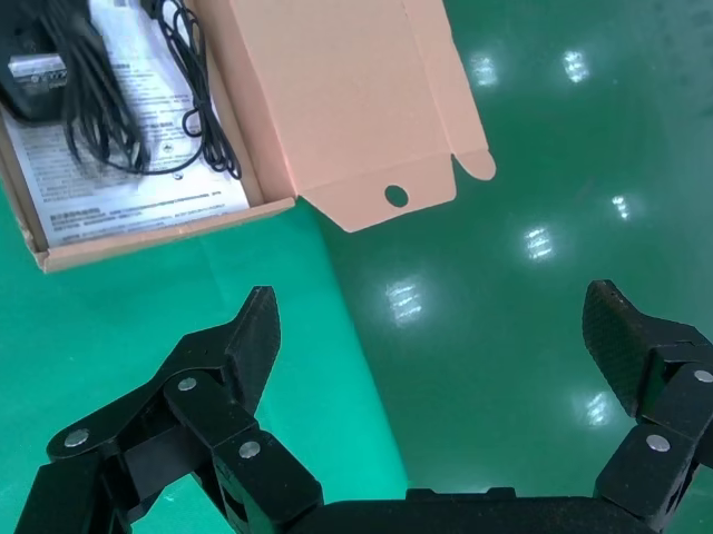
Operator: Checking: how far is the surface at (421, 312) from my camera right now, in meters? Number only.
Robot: 0.547
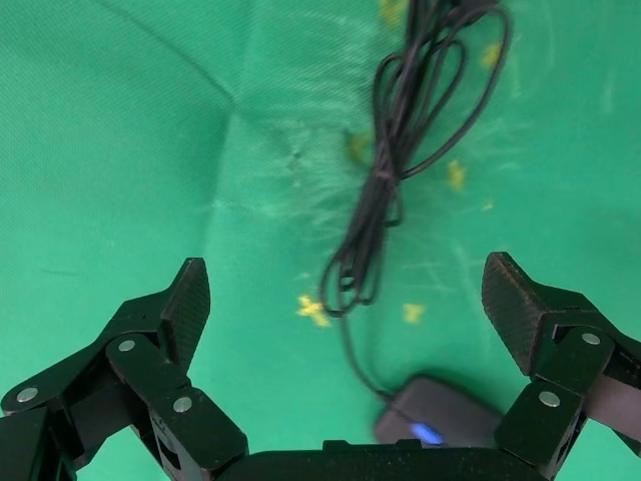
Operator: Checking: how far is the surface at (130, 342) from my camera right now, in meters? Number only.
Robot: 0.099
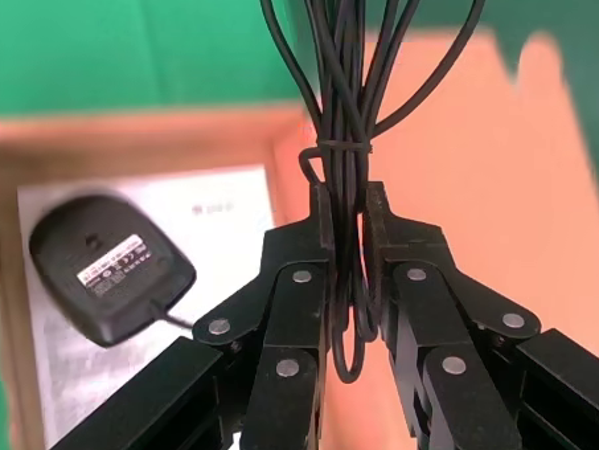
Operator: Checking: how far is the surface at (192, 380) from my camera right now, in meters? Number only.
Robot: 0.090
